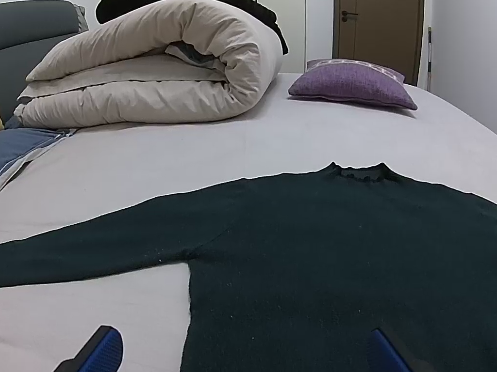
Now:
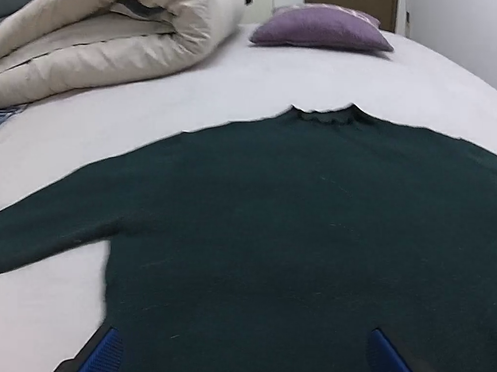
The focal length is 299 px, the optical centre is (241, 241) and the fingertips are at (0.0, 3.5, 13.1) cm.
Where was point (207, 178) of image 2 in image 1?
[271, 220]
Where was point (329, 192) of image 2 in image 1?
[366, 237]
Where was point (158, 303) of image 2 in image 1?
[241, 315]
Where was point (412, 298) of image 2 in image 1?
[426, 318]
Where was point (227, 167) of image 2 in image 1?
[286, 213]
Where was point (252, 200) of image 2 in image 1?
[308, 240]
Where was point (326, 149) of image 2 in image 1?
[362, 203]
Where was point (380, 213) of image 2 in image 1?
[404, 255]
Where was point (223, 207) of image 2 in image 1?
[286, 244]
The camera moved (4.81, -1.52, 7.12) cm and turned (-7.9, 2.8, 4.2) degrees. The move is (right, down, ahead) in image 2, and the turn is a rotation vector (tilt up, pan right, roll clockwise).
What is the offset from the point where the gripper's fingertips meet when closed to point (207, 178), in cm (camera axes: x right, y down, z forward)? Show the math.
Same point in image 1: (271, 220)
Lens distortion: small
With the camera's turn undone = (271, 220) rotated by (7.9, -2.8, -4.2) degrees = (254, 176)
Parallax in x = 254 - 207 = 47 px
Pixels from centre = 254 - 241 = 13 px
Depth = (focal length × move right - pixels from centre × move ahead) / parallax = (299 × 4.81 - 13 × 7.12) / 47 = (1438.19 - 92.56) / 47 = 1345.63 / 47 = 28.6 cm
Right of the camera ≈ -3.3 cm
Down from the camera ≈ -6.2 cm
From the fingertips = (right, down, depth) - fingertips = (-3.3, -6.2, 28.6) - (0.0, 3.5, 13.1) = (-3.3, -9.7, 15.5) cm
Between the fingers? no
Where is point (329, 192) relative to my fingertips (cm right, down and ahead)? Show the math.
Same point in image 1: (366, 237)
Lens distortion: too large to triangulate
Depth by eye ≈ 26.0 cm
Right of the camera ≈ 7.9 cm
Down from the camera ≈ -4.4 cm
From the fingertips = (right, down, depth) - fingertips = (7.9, -4.4, 26.0) - (0.0, 3.5, 13.1) = (7.9, -7.9, 12.9) cm
Between the fingers? no
